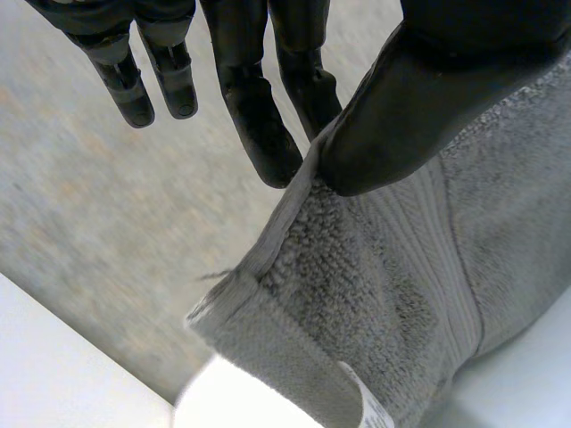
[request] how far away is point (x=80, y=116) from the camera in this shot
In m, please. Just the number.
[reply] 0.615
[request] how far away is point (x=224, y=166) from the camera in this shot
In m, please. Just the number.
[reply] 0.687
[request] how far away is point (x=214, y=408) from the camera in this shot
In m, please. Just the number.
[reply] 0.548
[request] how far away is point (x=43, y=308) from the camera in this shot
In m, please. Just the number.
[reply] 0.613
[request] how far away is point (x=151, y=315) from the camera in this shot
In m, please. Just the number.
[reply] 0.670
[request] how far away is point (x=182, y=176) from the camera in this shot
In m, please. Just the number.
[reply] 0.668
